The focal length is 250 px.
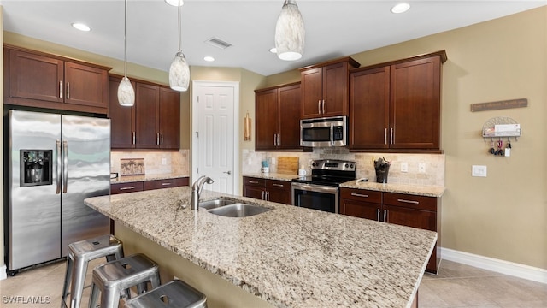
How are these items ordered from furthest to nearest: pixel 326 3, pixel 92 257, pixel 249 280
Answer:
pixel 326 3 → pixel 92 257 → pixel 249 280

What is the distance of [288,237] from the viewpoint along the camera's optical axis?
4.08 feet

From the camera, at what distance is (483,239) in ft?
9.09

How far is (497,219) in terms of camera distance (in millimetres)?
2701

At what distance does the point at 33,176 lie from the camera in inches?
106

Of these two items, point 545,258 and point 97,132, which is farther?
point 97,132

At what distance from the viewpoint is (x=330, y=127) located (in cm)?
346

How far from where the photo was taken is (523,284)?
2430 mm

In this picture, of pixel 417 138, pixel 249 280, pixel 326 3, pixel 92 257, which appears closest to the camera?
pixel 249 280

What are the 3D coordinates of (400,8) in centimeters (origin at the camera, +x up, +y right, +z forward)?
(145, 127, 249)

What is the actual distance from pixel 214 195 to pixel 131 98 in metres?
1.14

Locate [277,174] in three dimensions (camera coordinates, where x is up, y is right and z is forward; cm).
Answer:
(-36, 7, 427)

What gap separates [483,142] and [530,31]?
1175 mm

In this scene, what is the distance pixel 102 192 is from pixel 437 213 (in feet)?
12.8

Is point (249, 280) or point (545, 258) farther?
point (545, 258)

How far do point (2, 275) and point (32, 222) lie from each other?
538 mm

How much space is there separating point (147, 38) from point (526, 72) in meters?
4.26

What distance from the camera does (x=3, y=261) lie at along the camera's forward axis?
8.40ft

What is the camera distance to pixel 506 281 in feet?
8.14

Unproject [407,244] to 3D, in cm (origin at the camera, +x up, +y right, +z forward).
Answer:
(-42, 62, 115)

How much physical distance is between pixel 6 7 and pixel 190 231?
314 cm

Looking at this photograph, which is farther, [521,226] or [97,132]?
[97,132]

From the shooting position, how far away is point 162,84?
14.1 feet
